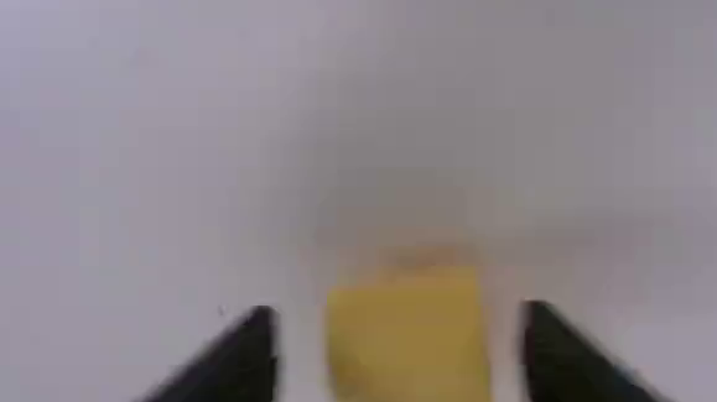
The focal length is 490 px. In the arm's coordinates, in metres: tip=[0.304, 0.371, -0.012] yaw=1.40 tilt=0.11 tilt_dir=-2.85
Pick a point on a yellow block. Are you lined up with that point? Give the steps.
Yellow block: pixel (409, 339)
Where the gripper would land: (401, 330)
Error right in the picture ≈ 0.002 m
Error up in the picture ≈ 0.002 m
Picture right, in the arm's axes = (cos(yaw), sin(yaw)) = (cos(1.40), sin(1.40)) = (0.170, 0.985)
Picture up, in the arm's axes = (-sin(yaw), cos(yaw)) = (-0.985, 0.170)
Move = error right × picture right + error up × picture up = 0.002 × (0.170, 0.985) + 0.002 × (-0.985, 0.170) = (-0.002, 0.002) m
New position = tip + move = (0.304, 0.371) + (-0.002, 0.002) = (0.302, 0.373) m
Length of the move = √((-0.002)² + 0.002²) = 0.003 m
Lined up (within 0.02 m)? 0.003 < 0.02, so yes
